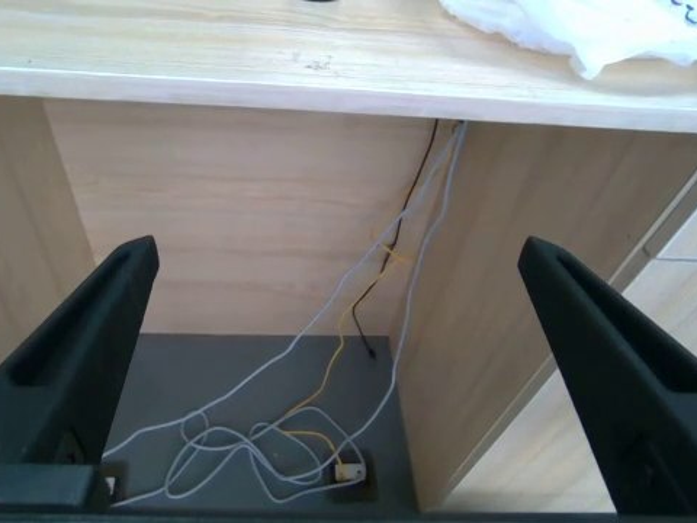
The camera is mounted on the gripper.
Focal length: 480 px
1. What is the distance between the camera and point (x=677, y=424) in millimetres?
81
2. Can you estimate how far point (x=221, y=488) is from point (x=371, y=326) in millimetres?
538
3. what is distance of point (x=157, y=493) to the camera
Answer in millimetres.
1017
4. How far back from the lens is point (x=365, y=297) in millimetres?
1238
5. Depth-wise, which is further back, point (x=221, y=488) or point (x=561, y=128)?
point (x=221, y=488)
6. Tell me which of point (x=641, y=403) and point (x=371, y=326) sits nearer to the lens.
point (x=641, y=403)
